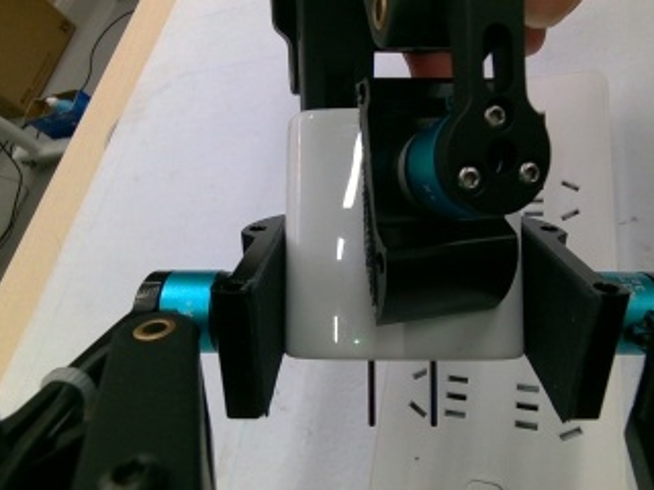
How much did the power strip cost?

Can't tell from the photo

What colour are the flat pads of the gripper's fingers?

Black

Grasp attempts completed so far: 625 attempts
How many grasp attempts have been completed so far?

So far, 625 attempts have been completed.

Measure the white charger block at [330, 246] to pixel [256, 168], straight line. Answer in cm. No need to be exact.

around 23 cm

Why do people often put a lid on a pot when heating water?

A lid keeps the heat in, so the water boils sooner.

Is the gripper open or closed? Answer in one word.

Closed

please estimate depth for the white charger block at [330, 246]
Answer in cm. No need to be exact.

around 8 cm

